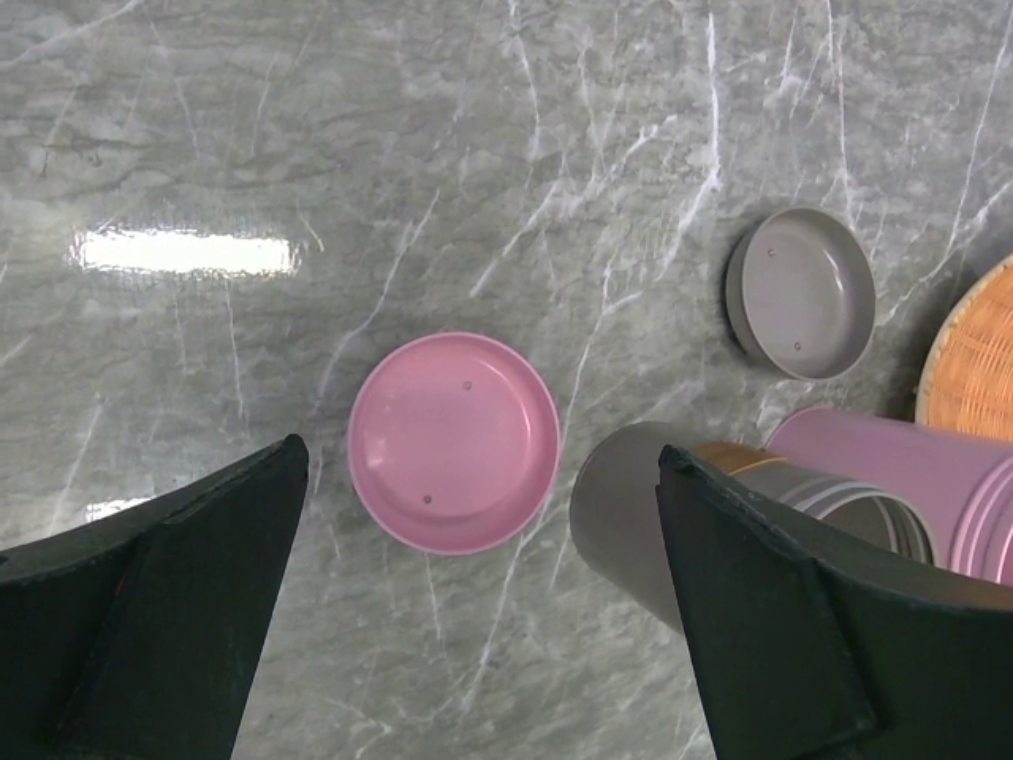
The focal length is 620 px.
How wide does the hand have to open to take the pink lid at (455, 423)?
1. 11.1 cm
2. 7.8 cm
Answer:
1
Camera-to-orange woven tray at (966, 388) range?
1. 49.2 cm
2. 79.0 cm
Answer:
1
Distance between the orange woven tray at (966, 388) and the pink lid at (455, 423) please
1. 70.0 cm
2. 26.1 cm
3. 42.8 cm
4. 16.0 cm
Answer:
3
